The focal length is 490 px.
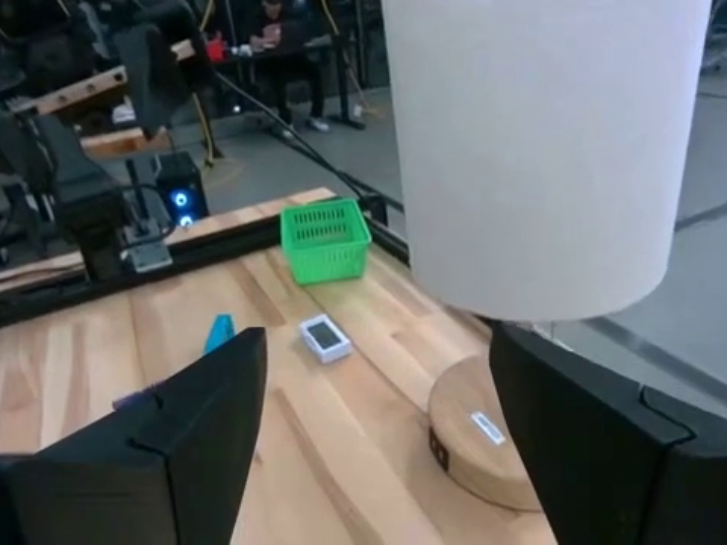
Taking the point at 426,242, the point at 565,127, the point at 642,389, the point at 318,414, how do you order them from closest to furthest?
the point at 642,389, the point at 565,127, the point at 426,242, the point at 318,414

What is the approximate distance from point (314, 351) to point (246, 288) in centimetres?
18.1

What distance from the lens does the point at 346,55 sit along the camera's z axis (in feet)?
15.381

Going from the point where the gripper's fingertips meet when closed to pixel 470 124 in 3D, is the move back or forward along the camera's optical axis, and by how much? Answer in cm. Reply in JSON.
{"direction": "forward", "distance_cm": 11.9}

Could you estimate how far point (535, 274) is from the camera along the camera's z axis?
0.251 meters

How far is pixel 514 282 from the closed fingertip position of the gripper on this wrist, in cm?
16.4

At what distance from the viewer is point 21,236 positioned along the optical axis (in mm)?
2592

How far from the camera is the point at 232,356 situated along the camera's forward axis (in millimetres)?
87

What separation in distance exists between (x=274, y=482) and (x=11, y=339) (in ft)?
1.401

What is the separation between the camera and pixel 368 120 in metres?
4.777

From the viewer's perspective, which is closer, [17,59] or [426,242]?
[426,242]

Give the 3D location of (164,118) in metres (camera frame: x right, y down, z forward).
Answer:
(-0.134, -0.103, 0.323)

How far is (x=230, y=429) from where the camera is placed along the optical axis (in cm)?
8.0

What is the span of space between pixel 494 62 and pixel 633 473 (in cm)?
18.6

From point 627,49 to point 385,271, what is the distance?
47.8cm

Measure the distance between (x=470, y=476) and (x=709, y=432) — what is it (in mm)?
328

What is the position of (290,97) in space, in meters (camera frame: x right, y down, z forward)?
(-0.734, -1.734, 4.832)

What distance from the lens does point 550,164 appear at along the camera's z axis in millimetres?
227

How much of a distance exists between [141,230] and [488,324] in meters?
0.524

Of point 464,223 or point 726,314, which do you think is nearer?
point 464,223

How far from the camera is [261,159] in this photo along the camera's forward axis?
3.924 meters

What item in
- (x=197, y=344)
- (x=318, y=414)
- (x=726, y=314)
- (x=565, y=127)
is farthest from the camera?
(x=726, y=314)

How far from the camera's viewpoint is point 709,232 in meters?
2.435

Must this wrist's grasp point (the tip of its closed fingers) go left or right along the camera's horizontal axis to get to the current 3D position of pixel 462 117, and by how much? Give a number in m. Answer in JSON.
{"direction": "right", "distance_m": 0.040}

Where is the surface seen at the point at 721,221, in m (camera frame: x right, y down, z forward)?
(1.794, -0.254, 2.515)

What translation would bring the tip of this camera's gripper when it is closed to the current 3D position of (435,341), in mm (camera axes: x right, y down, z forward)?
(70, 55, 419)

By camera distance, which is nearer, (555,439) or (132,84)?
(555,439)
